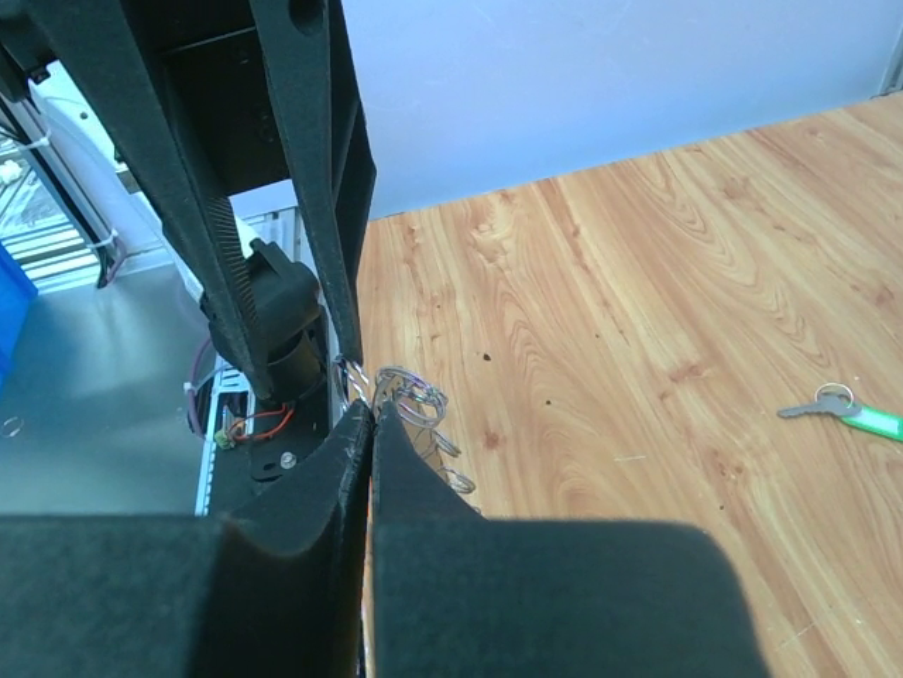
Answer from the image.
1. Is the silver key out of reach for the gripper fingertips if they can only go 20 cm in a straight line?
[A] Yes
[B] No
[A] Yes
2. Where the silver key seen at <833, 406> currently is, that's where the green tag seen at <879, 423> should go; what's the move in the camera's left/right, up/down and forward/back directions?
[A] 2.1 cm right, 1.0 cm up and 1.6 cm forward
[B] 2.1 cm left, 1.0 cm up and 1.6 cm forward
[B] 2.1 cm left, 1.0 cm up and 1.6 cm forward
